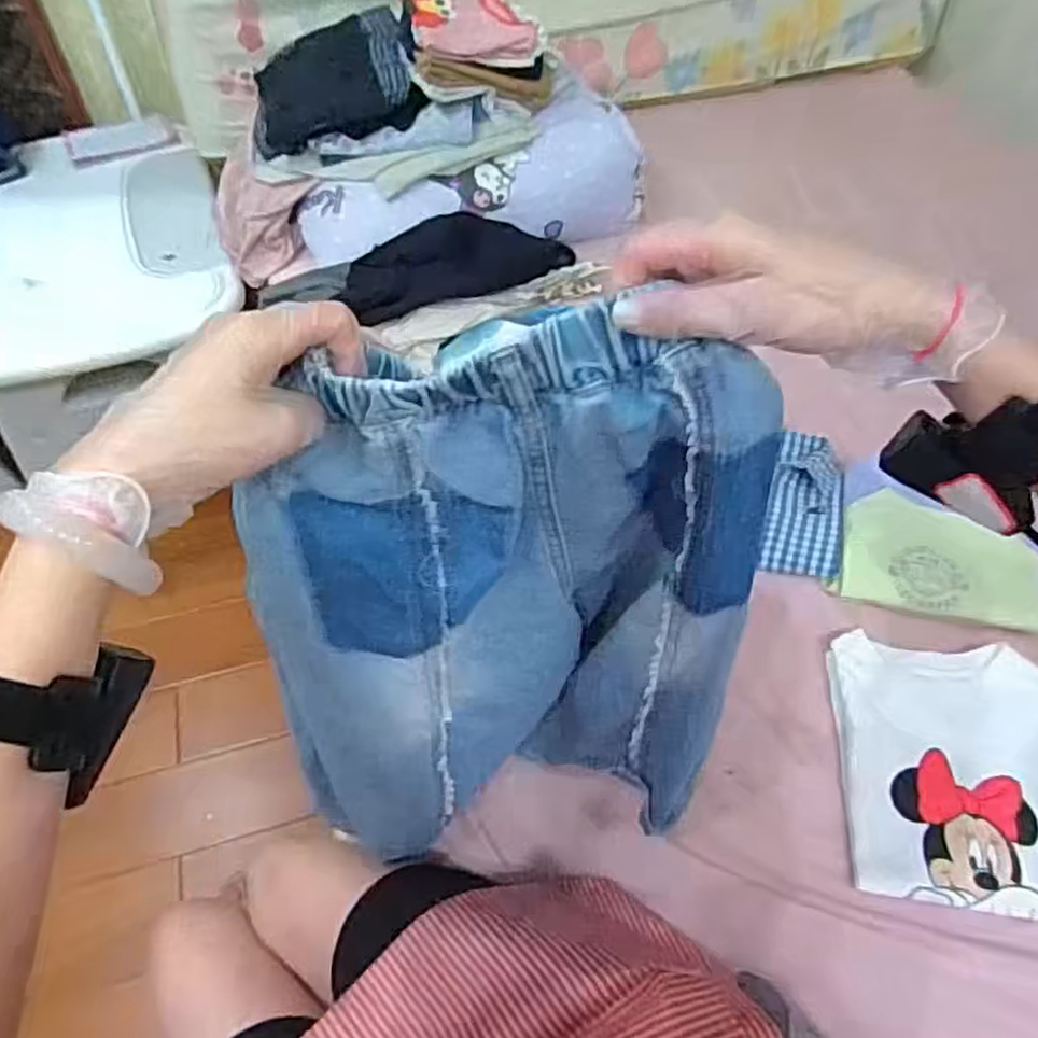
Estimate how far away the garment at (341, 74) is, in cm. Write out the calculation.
Endpoints: (254, 140), (428, 99)
Actual span ≈ 28.4 cm
Span in pixels = √((428 - 254)² + (140 - 99)²) = 179 px
Focal length ≈ 770 px
Distance = focal length · actual span / span in pixels = 770 · 28.4 / 179 = 122.2 cm
